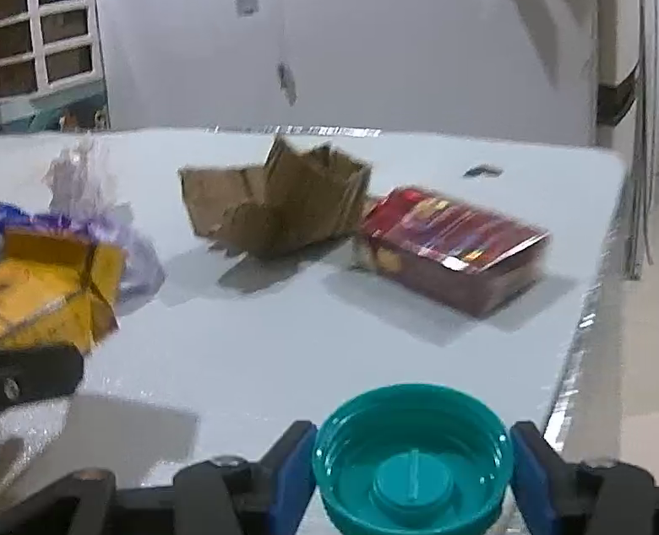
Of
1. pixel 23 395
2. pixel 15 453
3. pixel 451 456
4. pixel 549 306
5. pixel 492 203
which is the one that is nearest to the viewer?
pixel 451 456

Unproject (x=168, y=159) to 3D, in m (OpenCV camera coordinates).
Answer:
(-0.155, -0.103, 0.583)

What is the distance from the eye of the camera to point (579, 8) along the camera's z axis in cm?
86.5

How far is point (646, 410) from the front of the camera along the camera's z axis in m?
1.210

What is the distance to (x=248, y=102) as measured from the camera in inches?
49.75

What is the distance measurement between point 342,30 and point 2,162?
64.8 centimetres

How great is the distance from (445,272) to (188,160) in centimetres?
35.9

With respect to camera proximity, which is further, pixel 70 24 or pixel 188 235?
pixel 70 24

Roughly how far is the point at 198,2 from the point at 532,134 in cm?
73.6

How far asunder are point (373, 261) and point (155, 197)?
235 mm

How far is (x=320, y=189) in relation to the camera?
32.8 centimetres

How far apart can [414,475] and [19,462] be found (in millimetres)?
166

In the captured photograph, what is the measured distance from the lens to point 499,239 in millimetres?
282

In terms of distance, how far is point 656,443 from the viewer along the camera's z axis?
112.3cm

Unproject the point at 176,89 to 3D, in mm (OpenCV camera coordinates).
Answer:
(-352, -396, 1349)

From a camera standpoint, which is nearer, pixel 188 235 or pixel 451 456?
pixel 451 456

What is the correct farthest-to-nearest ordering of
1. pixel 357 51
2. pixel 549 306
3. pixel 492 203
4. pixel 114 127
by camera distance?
pixel 114 127 → pixel 357 51 → pixel 492 203 → pixel 549 306

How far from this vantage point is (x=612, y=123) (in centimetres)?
95.3

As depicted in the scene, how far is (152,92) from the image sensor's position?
138.8cm

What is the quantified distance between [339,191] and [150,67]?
1.194 meters

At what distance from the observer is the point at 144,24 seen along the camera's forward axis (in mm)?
1317

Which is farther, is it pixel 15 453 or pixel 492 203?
pixel 492 203

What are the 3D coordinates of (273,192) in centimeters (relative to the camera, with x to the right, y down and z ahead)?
(-3.1, -4.1, 34.2)
